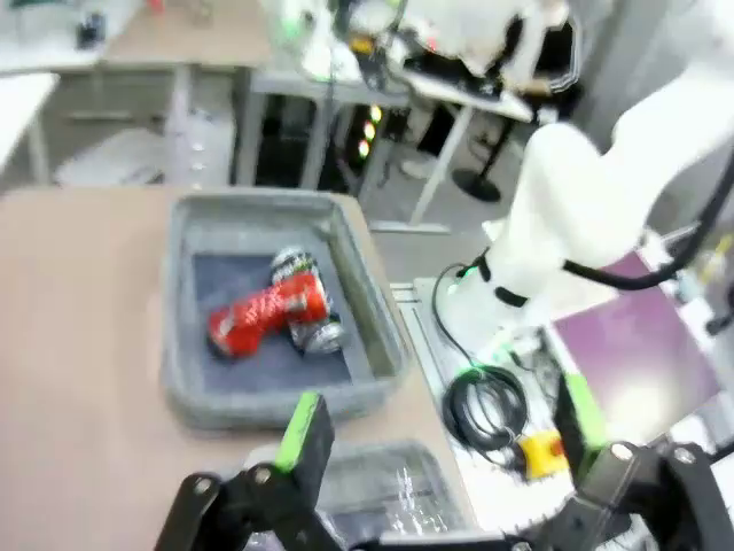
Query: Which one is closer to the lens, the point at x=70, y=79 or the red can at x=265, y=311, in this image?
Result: the red can at x=265, y=311
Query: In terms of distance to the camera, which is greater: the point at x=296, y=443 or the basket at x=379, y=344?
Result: the basket at x=379, y=344
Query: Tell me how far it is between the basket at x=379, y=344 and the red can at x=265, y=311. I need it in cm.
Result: 13.0 cm
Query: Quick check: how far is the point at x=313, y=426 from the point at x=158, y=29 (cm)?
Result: 161.3 cm
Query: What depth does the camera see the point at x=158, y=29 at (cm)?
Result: 118.2 cm
